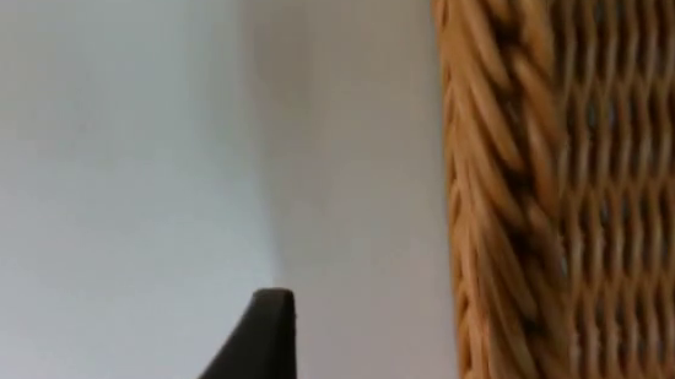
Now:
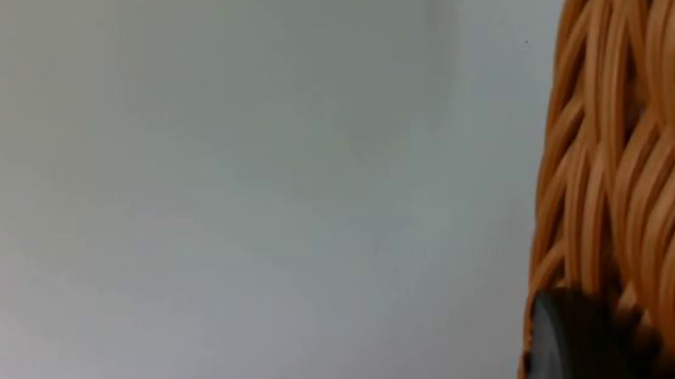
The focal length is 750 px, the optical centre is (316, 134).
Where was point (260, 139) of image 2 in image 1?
out of view
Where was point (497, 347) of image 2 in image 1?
out of view
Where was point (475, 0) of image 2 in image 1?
out of view
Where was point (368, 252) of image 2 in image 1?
out of view
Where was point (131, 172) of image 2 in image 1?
out of view
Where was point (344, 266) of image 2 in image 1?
out of view
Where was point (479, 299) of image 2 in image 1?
out of view
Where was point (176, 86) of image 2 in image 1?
out of view
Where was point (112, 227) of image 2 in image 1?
out of view
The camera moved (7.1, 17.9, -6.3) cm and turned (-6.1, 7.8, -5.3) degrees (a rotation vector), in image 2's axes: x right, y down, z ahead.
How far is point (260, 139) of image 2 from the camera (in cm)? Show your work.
Same point in image 1: out of view, so can't triangulate
Estimated depth ≈ 32.8 cm
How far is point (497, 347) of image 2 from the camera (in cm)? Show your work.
Same point in image 1: out of view, so can't triangulate
Estimated depth ≈ 40.9 cm
